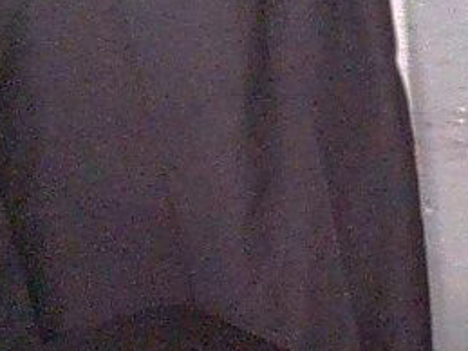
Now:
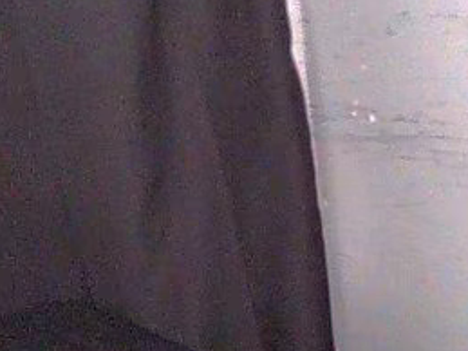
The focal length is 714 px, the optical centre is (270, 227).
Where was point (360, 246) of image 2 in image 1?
[463, 253]
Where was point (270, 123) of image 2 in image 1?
[374, 129]
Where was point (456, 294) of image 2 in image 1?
out of view
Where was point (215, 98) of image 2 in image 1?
[320, 104]
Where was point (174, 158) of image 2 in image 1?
[277, 163]
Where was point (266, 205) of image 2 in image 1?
[368, 210]
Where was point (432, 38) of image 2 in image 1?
out of view
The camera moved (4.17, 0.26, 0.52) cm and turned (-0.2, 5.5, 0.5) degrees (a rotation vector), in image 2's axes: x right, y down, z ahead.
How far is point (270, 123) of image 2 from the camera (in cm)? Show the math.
Same point in image 1: (374, 129)
Lens distortion: small
With the camera's turn undone = (374, 129) rotated by (0.2, -5.5, -0.5) degrees = (304, 127)
Shift in x = 304 - 270 = 34 px
Pixels from centre = 304 - 270 = 34 px
Depth = (focal length × move right - pixels from centre × move ahead) / shift = (714 × 4.17 - 34 × 0.52) / 34 = (2977.38 - 17.68) / 34 = 2959.7 / 34 = 87.0 cm
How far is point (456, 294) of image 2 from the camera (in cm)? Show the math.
Same point in image 1: out of view, so can't triangulate
Depth by eye ≈ 82.1 cm
